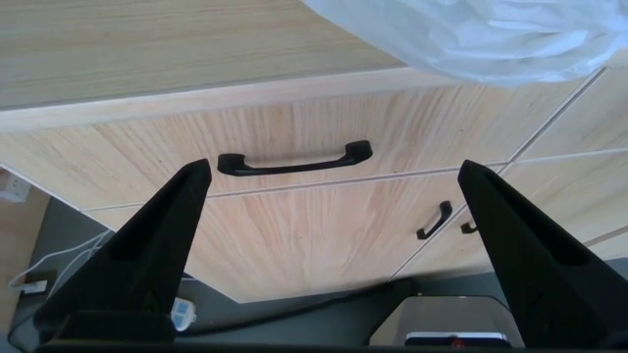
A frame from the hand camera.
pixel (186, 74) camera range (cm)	19.7
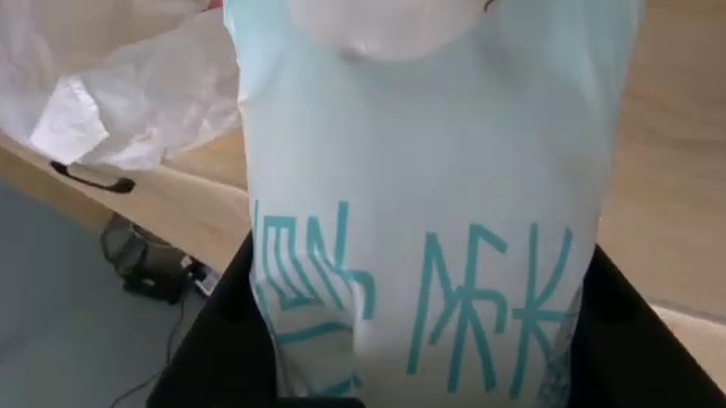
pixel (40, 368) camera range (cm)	134.5
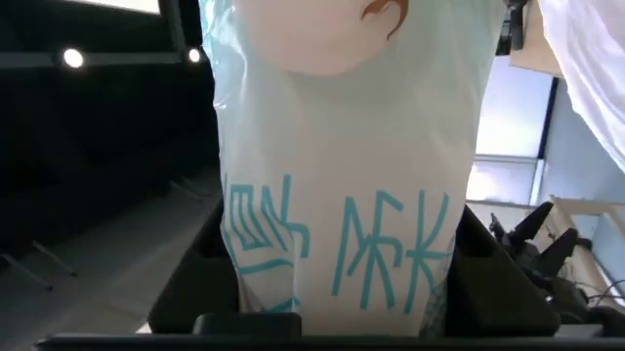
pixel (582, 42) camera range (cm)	24.6
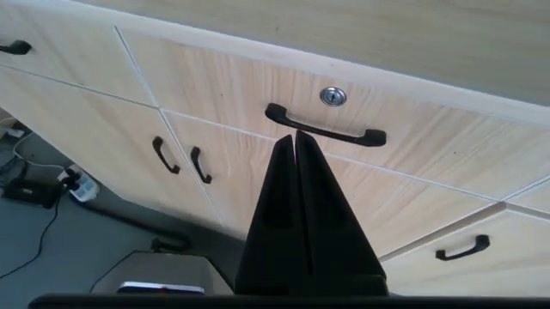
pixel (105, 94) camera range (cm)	38.2
